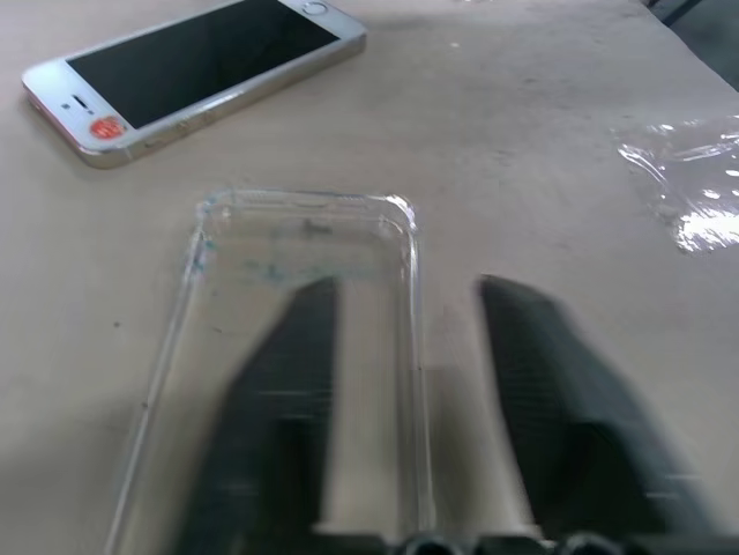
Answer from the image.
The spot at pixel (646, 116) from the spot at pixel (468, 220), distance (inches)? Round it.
4 in
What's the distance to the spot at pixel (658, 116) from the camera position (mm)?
167 mm
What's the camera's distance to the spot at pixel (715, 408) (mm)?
100 mm
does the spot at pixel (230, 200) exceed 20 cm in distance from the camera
No
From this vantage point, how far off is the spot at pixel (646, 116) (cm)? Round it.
17 cm
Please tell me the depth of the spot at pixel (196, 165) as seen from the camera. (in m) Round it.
0.14 m
